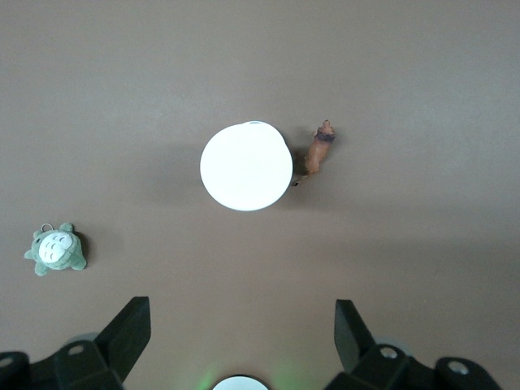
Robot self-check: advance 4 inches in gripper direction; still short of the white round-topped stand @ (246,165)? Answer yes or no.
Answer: yes
